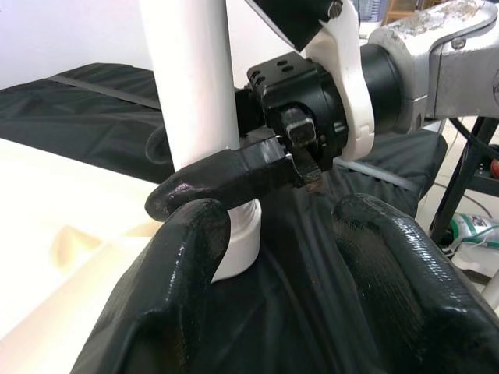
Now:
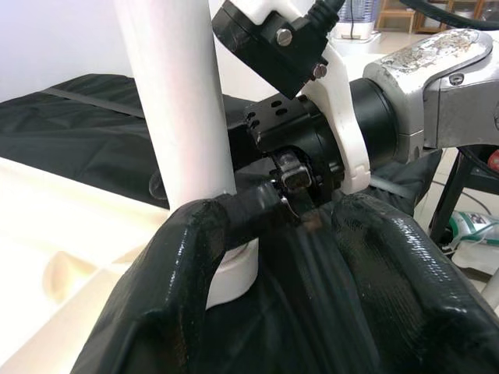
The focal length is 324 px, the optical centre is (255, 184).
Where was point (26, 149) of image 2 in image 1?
[31, 133]
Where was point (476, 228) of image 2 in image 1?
[477, 231]
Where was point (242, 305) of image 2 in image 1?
[245, 286]
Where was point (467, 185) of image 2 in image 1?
[469, 186]
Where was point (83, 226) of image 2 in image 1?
[87, 205]
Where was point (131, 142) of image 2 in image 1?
[136, 128]
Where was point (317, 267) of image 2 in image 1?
[320, 252]
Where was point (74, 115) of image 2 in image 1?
[79, 102]
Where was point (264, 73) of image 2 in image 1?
moved
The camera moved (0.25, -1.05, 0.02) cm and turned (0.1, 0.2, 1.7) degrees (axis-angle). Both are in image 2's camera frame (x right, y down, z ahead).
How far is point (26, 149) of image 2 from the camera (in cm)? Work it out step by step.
In image 1: (31, 133)
Lens distortion: small
With the camera's turn undone = (31, 133) rotated by (-0.1, -0.2, -1.7) degrees = (28, 140)
Disparity in y = 140 - 149 = -9 px, too small to triangulate
Depth ≈ 35.3 cm
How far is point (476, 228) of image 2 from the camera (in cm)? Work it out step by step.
In image 1: (477, 231)
Lens distortion: small
With the camera's turn undone = (477, 231) rotated by (-0.1, -0.2, -1.7) degrees = (477, 225)
Disparity in y = 225 - 228 = -3 px, too small to triangulate
Depth ≈ 100.4 cm
